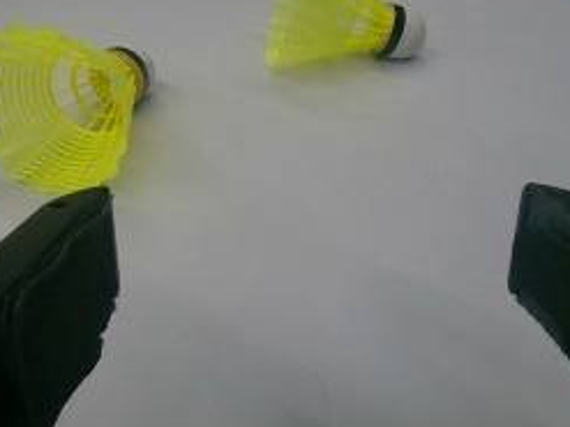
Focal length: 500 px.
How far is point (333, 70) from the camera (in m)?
0.264
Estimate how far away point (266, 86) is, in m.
0.251
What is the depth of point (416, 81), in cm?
25.7
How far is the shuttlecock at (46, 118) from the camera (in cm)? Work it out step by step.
True size ≈ 5.8 cm
Edges: (29, 182), (68, 37)
Size in the image = sqrt((68 - 29)^2 + (182 - 37)^2) = 150 px
Depth = focal length * true size / size in the image = 500 * 5.8 / 150 = 19.3 cm
